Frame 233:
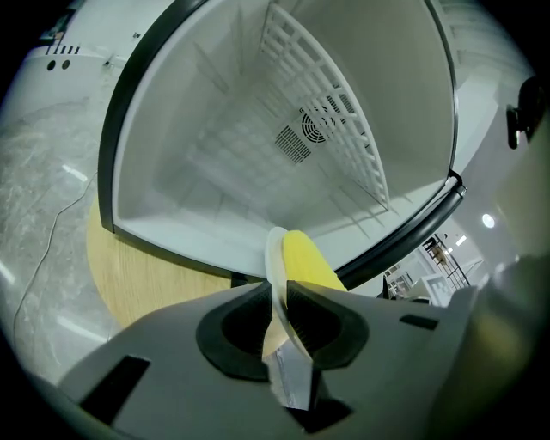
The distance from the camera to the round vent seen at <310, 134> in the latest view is two hundred forty-nine millimetres.
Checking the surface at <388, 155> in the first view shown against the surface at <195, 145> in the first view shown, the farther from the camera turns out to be the surface at <388, 155> in the first view shown.
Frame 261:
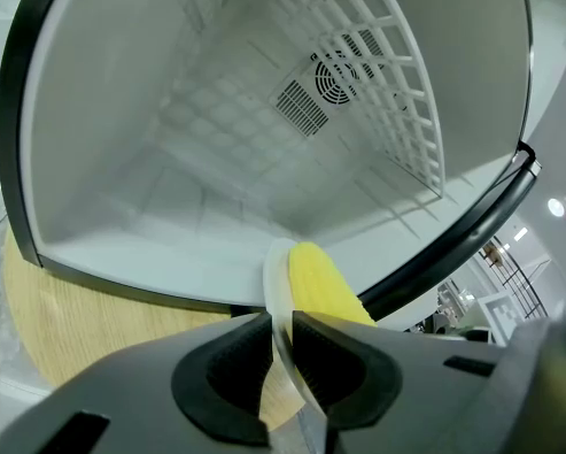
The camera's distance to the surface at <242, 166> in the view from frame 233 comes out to two hundred eighty-one millimetres.
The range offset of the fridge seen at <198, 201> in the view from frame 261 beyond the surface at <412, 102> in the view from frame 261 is eighty-three millimetres.
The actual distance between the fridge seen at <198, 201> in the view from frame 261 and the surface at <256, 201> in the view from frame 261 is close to one hundred thirty-four millimetres.
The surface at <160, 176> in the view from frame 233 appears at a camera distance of one hundred fifty-three millimetres.
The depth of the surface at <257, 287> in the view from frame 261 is one hundred ninety-two millimetres.
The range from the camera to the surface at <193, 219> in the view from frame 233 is one hundred seventy-six millimetres.
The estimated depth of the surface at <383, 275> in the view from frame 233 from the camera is two hundred thirty-three millimetres.
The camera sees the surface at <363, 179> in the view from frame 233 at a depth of two hundred forty-four millimetres.
